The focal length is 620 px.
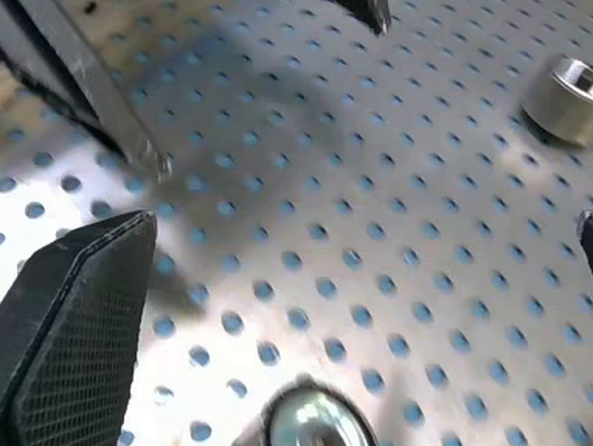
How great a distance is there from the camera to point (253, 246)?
21.9cm

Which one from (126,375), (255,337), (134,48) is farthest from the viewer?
(134,48)

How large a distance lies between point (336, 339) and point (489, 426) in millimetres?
56

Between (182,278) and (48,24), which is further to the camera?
(182,278)

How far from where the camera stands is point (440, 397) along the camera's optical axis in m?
0.20

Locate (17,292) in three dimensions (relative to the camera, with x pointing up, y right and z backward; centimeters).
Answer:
(-0.8, -3.3, -7.2)

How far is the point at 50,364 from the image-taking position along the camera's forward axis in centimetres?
6.5

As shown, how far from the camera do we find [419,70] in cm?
28.3

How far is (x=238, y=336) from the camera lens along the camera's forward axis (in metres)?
0.20

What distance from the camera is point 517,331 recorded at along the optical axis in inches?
8.74

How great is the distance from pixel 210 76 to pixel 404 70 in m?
0.09

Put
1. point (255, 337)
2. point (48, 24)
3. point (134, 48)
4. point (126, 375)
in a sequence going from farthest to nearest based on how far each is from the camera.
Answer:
point (134, 48)
point (255, 337)
point (48, 24)
point (126, 375)

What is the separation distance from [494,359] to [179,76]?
0.16 m

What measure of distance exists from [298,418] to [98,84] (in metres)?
0.10

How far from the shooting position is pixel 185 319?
20.1 cm

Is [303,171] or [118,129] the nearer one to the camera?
[118,129]

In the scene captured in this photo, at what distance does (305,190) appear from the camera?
236mm

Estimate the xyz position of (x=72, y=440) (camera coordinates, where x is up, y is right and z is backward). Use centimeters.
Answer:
(-2.4, -2.5, -7.1)

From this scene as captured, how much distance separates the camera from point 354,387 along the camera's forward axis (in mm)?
200

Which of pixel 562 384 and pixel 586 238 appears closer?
pixel 586 238

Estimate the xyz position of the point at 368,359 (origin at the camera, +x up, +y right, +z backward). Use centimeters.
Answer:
(-4.5, 2.3, -20.6)

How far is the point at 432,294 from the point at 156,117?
125 mm

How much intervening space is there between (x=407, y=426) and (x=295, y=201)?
8.7cm
